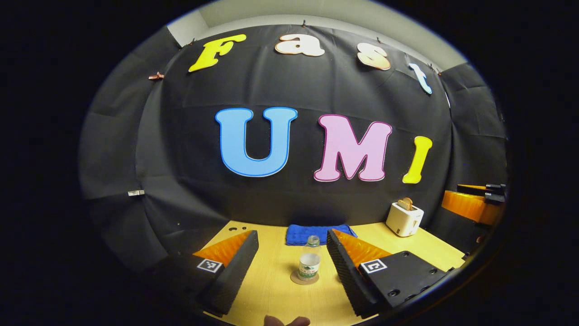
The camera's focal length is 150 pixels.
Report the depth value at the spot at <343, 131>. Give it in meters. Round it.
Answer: The depth is 0.53 meters.
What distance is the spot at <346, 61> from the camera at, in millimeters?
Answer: I'd estimate 473 millimeters.
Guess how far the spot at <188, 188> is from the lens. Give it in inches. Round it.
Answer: Roughly 23 inches.
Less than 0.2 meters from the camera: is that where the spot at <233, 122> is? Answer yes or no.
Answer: No.
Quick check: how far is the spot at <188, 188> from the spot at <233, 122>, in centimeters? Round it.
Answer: Roughly 44 centimeters in a straight line.
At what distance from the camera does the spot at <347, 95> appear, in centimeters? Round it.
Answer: Roughly 50 centimeters.
